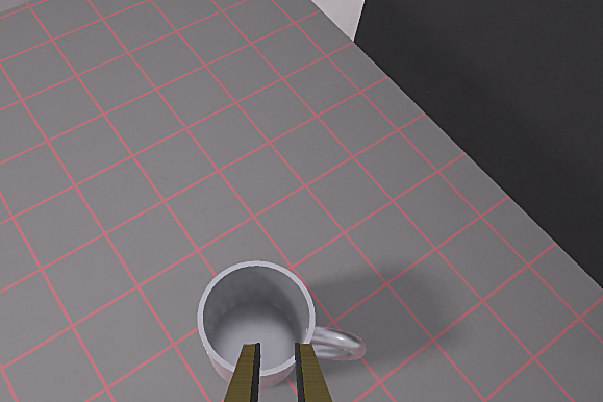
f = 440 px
1. Looking down the gripper's axis, how far ahead of the tips is the mug at <267, 320> (cm)?
The mug at <267, 320> is 14.7 centimetres ahead.
2. Looking down the gripper's axis, how far ahead of the tips is the spot at <311, 156> (cm)?
The spot at <311, 156> is 24.7 centimetres ahead.
3. Looking down the gripper's axis, how far ahead of the tips is the spot at <123, 306> (cm)?
The spot at <123, 306> is 15.1 centimetres ahead.
4. Looking down the gripper's axis, how far ahead of the tips is the spot at <250, 146> (cm)?
The spot at <250, 146> is 25.1 centimetres ahead.
5. Is the spot at <250, 146> leftward or rightward of the gripper?
Left, that's it.
6. My fingers vs the mug at <267, 320>: how far apart, left to right (cm)?
Roughly 0.7 centimetres to the left for the mug at <267, 320>.
